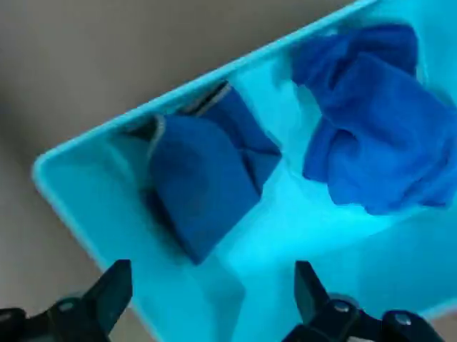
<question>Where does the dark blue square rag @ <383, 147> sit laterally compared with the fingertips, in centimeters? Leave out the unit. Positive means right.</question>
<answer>12.5</answer>
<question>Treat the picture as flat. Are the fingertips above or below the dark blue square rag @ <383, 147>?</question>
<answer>below</answer>
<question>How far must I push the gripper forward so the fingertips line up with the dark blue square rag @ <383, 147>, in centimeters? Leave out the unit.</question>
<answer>6.6</answer>
